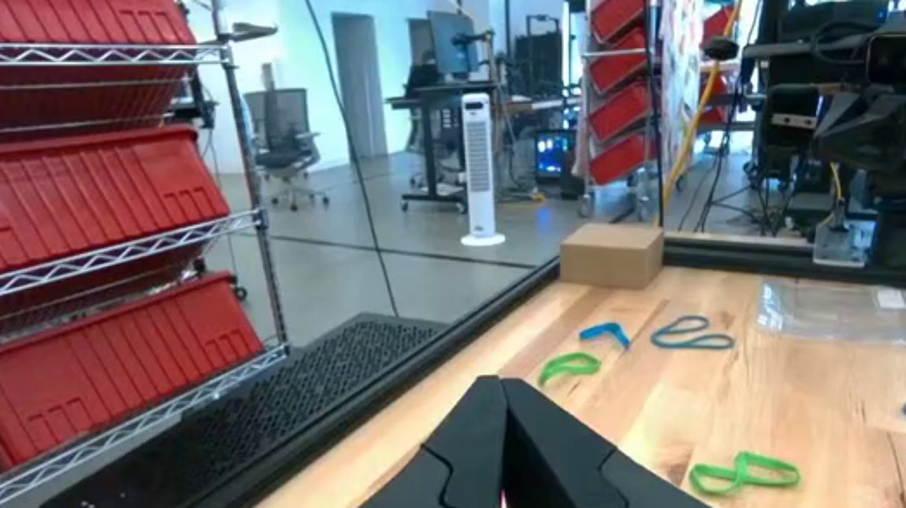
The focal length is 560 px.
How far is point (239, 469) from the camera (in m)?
0.37
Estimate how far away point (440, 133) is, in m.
4.41
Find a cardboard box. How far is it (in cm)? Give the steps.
Location: (612, 253)
Opposite edges: (560, 254), (661, 257)
Size in pixels = sqrt((661 - 560)^2 + (257 - 254)^2) = 101 px
Actual size ≈ 12.2 cm
Depth = focal length * actual size / size in pixels = 560 * 12.2 / 101 = 67.6 cm
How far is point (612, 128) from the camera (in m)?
3.71
